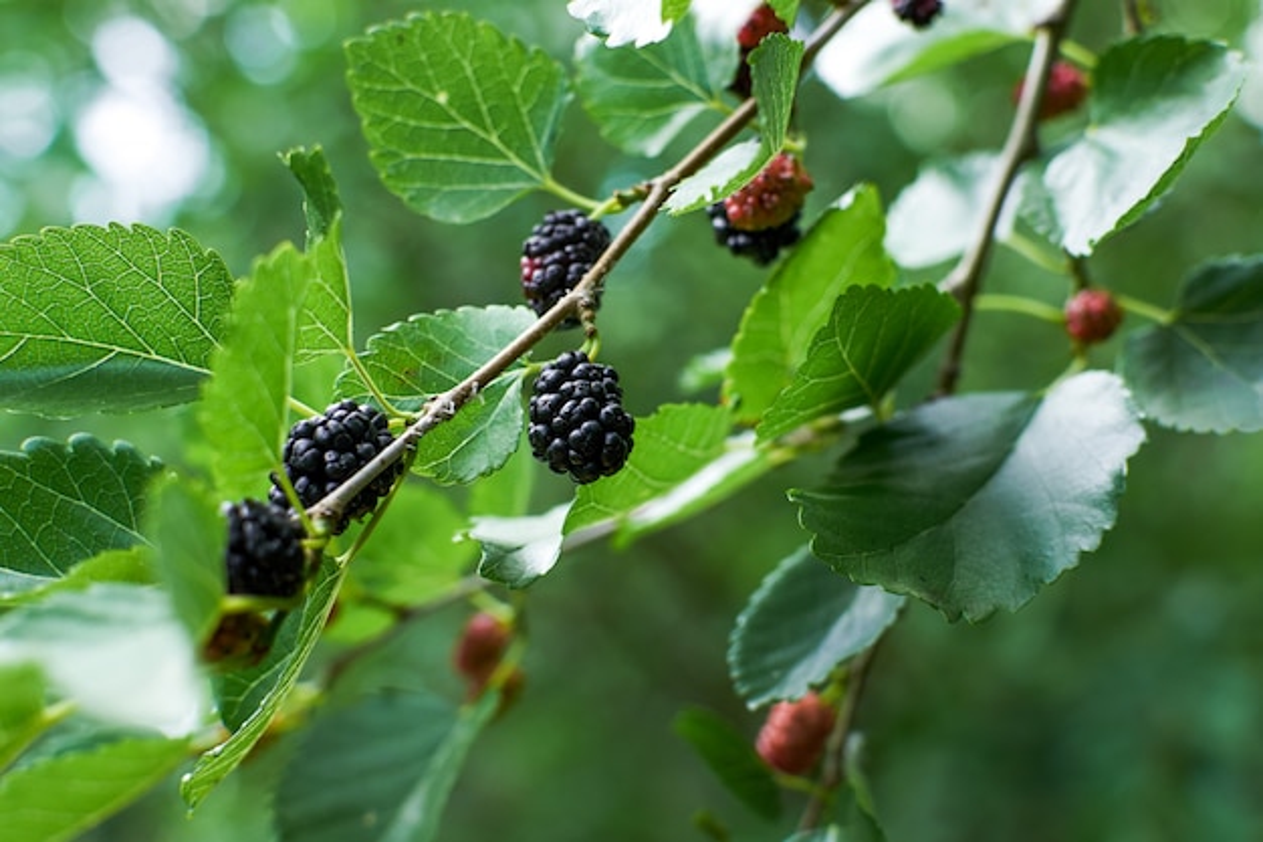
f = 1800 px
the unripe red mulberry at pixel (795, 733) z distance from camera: 31.9 centimetres.
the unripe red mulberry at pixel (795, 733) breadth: 1.2 centimetres.
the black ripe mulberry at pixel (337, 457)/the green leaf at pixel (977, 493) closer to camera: The black ripe mulberry.
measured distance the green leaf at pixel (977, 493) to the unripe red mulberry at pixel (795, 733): 7.3 centimetres.
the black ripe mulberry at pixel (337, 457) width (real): 1.4 centimetres.
